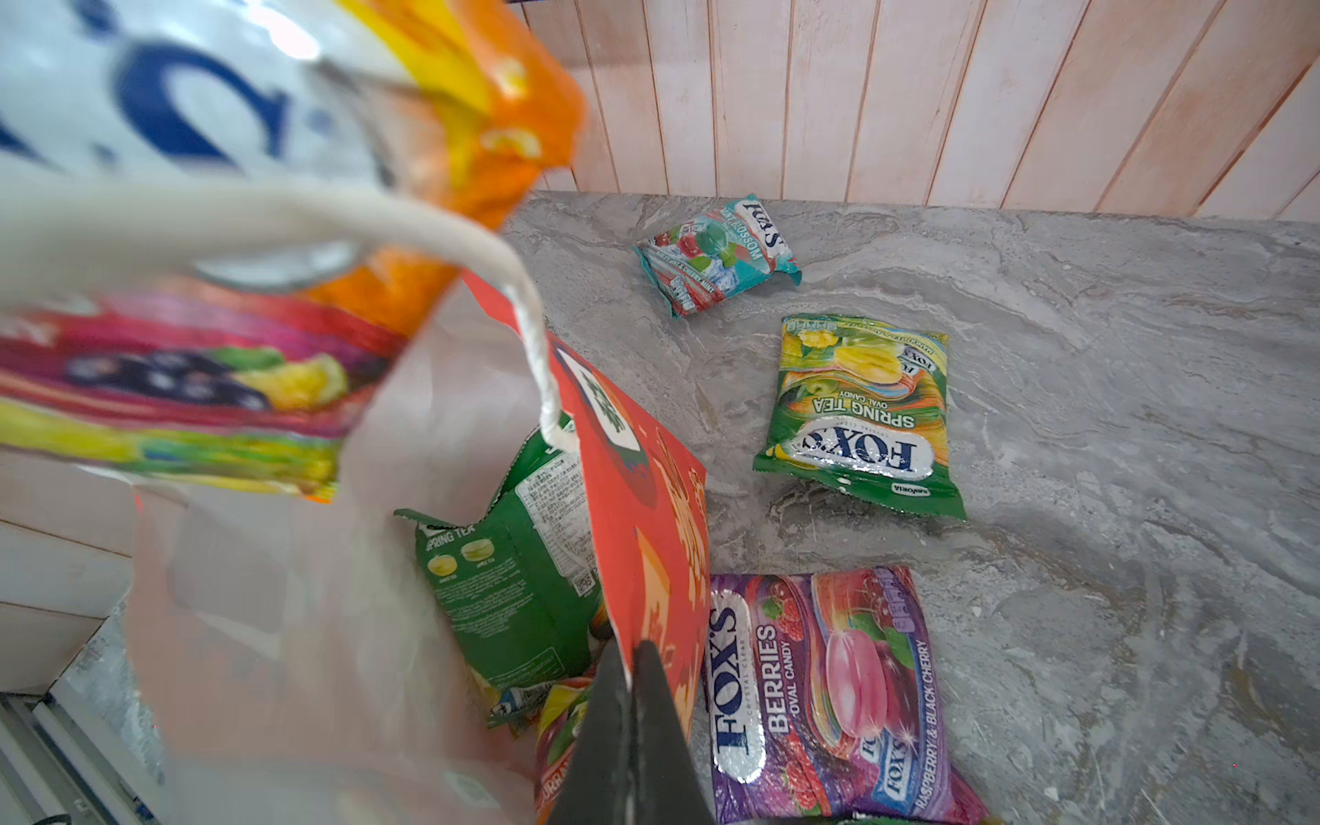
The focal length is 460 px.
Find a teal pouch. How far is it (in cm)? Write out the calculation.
Pixel: (717, 253)
Edges: (651, 283), (781, 236)
Apparent span = √((781 − 651)² + (283 − 236)²) = 138 px
True span ≈ 13.8 cm
Distance = focal length × true span / apparent span = 460 × 13.8 / 138 = 46.0 cm
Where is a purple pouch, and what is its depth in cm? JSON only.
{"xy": [822, 686], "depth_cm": 25.4}
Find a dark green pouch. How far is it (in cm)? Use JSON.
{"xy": [514, 571], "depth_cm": 24.6}
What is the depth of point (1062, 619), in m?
0.28
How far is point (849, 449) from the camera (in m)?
0.34
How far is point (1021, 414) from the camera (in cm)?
35.1
